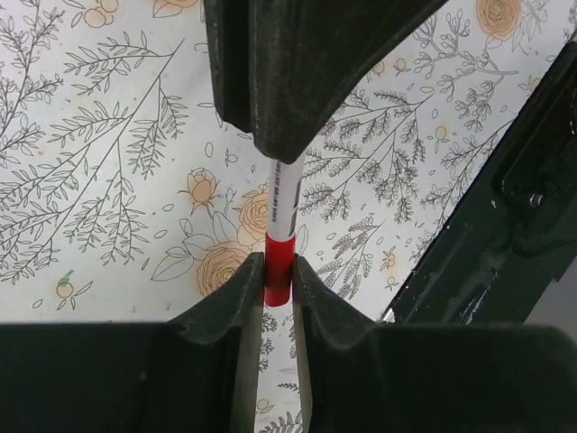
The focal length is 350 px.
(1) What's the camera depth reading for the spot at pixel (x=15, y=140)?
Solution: 17.2 centimeters
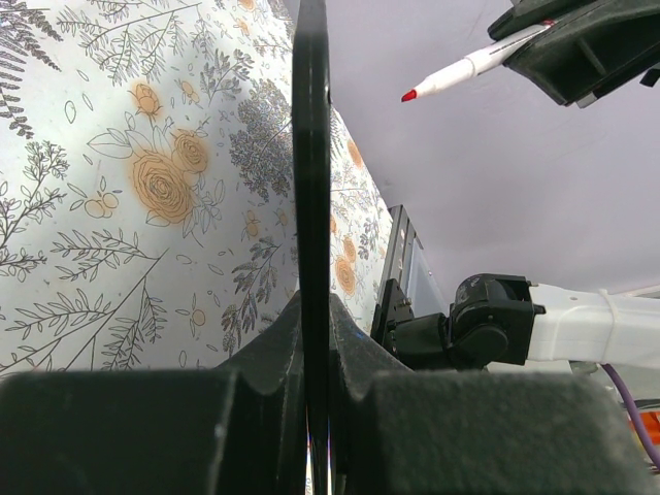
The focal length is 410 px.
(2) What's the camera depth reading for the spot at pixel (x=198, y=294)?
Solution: 22.8 centimeters
